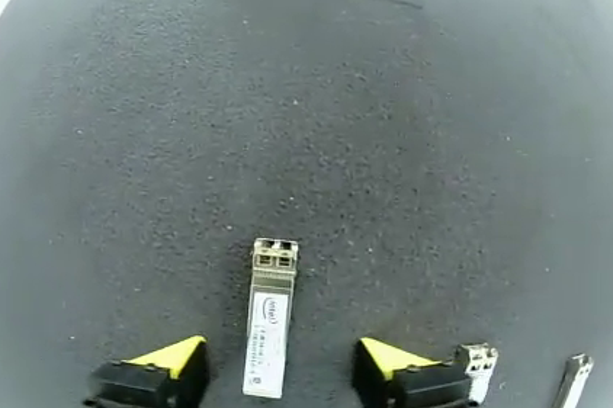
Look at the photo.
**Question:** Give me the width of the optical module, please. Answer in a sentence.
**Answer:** The true width of the optical module is 0.014 m.

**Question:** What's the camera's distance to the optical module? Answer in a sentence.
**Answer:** The camera sees the optical module at a depth of 0.099 m.

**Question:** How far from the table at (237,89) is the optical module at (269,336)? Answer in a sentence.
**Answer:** The direct distance between the optical module and the table works out to 0.094 m.

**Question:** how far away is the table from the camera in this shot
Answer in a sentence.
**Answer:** Looking through the camera, the table is about 0.112 m away.

